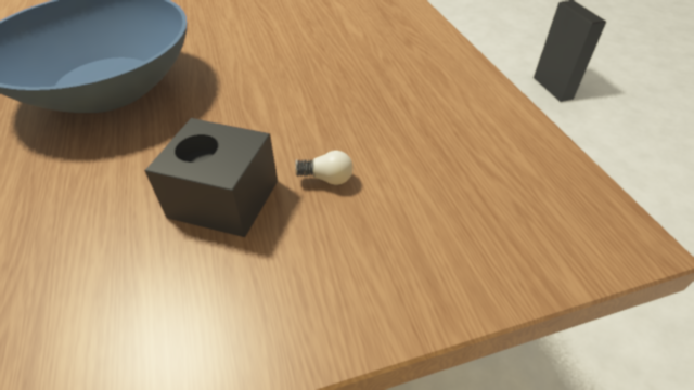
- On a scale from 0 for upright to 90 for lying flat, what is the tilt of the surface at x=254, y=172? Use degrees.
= 0
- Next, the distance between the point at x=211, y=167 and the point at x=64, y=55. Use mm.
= 277
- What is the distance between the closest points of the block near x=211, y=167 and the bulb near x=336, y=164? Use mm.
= 15
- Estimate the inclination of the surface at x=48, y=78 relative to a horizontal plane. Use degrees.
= 39
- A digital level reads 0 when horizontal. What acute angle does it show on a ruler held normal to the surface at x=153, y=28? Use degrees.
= 41
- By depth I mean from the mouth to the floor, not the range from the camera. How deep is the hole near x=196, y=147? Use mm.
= 14
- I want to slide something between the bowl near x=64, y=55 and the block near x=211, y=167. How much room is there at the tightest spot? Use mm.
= 76
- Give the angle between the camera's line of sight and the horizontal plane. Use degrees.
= 46
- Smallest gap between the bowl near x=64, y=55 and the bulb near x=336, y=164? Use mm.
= 146
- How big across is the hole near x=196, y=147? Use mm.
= 29
